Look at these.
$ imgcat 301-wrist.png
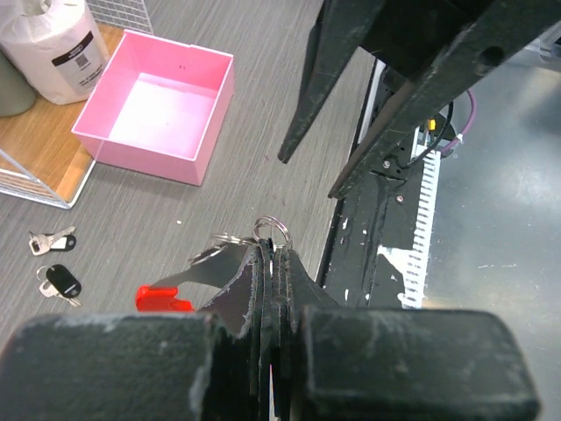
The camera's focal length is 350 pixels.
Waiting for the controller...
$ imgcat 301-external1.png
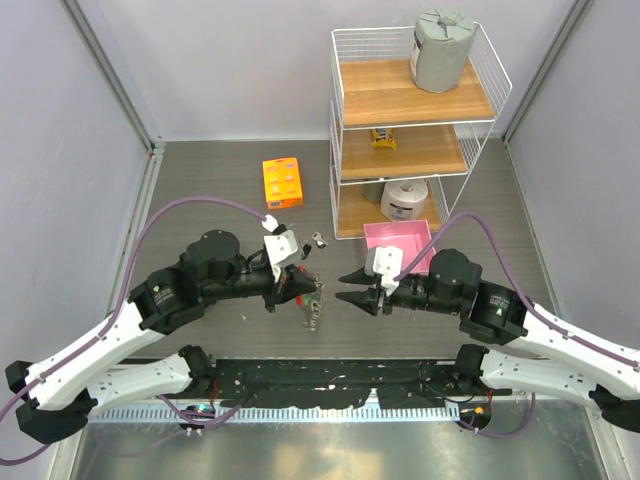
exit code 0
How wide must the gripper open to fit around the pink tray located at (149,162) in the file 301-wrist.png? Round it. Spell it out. sixteen centimetres
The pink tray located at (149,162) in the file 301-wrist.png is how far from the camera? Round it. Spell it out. forty-three centimetres
